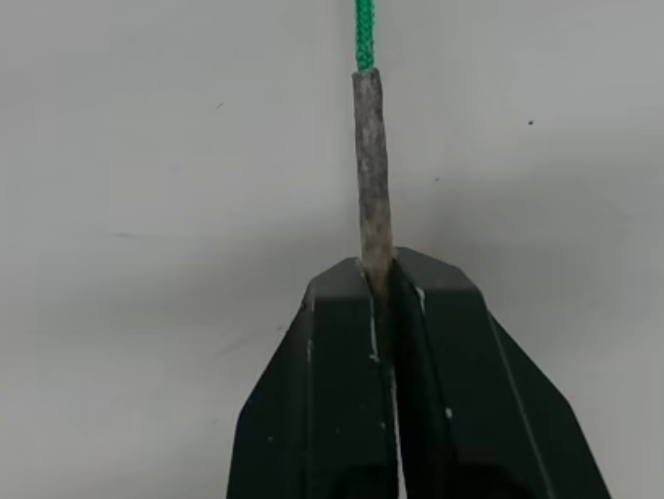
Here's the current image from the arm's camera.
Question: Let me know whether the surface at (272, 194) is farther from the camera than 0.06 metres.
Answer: yes

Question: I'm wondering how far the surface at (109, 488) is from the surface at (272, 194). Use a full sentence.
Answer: The 3D distance between the surface at (272, 194) and the surface at (109, 488) comes to 0.06 metres.

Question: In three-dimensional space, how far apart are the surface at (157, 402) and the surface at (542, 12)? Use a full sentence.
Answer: Going straight from the surface at (157, 402) to the surface at (542, 12) covers 0.10 metres.

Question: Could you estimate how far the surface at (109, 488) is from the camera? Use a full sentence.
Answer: The photo places the surface at (109, 488) at a depth of 0.11 metres.

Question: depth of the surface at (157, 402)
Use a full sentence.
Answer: The z-distance from the camera to the surface at (157, 402) is 0.11 metres.

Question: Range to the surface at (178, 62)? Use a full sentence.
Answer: The surface at (178, 62) has a depth from the camera of 0.12 metres.

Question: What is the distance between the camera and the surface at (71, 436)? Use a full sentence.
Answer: The surface at (71, 436) has a depth from the camera of 0.11 metres.

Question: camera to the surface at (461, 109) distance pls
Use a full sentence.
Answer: The distance between the lens and the surface at (461, 109) is 0.12 metres.

